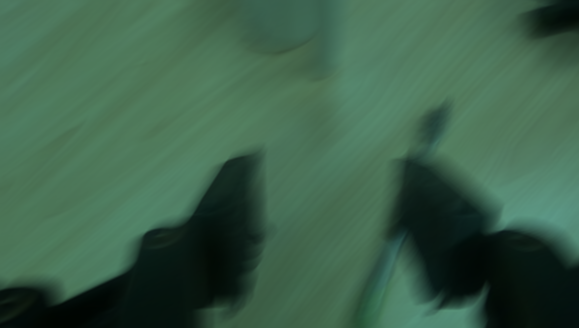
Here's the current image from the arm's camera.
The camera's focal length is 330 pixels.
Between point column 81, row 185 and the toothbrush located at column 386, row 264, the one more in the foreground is the toothbrush located at column 386, row 264.
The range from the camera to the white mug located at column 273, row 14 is 245 millimetres.
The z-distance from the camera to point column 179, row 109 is 277 millimetres.
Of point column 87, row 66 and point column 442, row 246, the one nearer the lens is point column 442, row 246.
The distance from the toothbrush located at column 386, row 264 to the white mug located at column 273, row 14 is 194 millimetres.
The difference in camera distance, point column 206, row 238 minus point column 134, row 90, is -211 millimetres.
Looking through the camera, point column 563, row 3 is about 244 millimetres away.
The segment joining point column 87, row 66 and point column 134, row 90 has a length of 56 millimetres.
